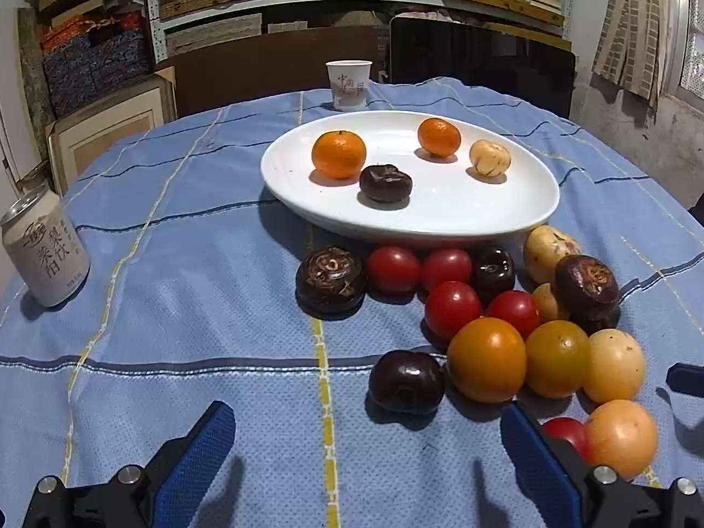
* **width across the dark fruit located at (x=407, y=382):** 3 cm
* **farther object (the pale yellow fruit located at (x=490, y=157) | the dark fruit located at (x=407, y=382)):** the pale yellow fruit
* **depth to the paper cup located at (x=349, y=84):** 43 cm
